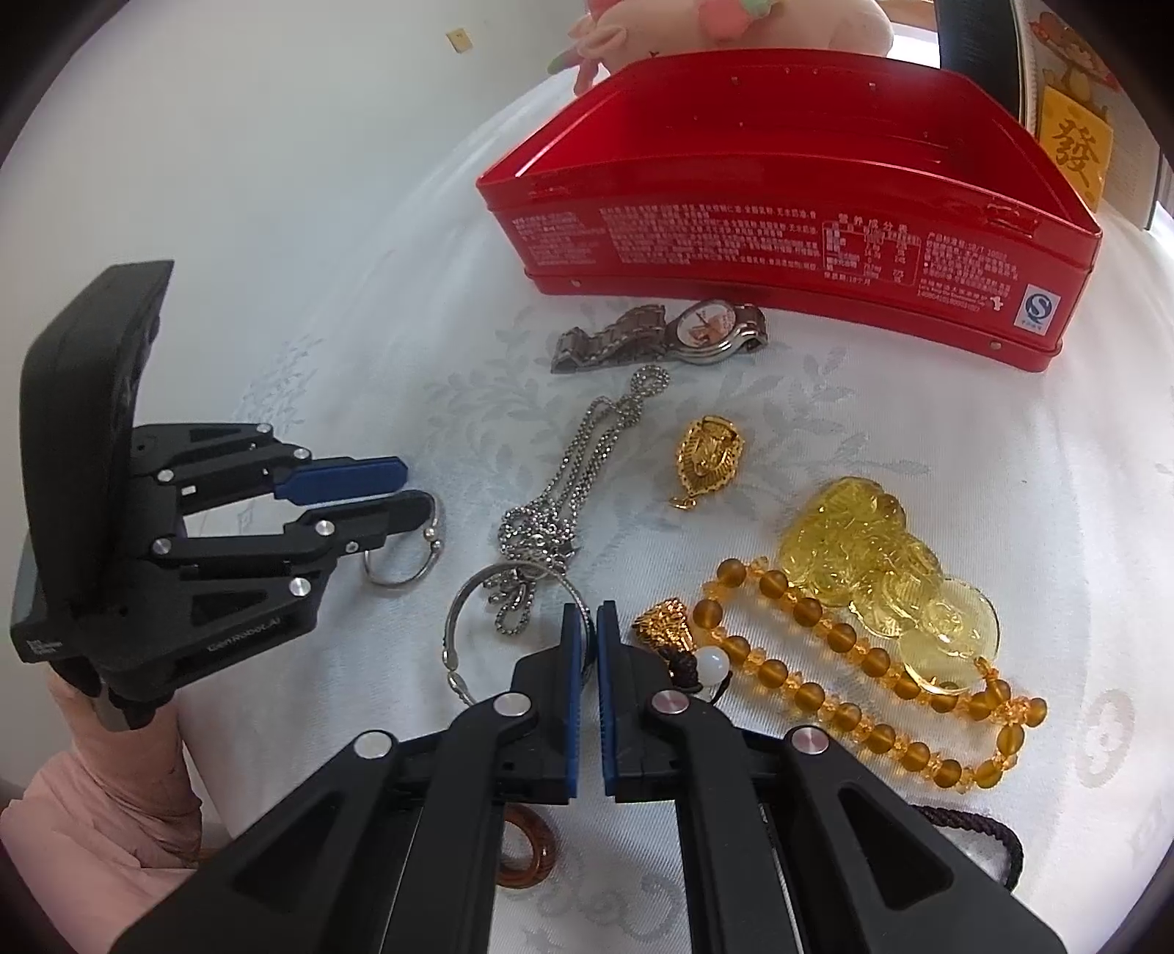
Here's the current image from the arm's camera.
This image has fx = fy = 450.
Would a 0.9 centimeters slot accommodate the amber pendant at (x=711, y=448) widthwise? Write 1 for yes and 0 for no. 0
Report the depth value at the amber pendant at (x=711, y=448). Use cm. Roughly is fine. 13 centimeters
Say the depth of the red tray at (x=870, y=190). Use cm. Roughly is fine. 9 centimeters
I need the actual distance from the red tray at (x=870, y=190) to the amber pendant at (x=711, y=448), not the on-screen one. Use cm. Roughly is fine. 10 centimeters
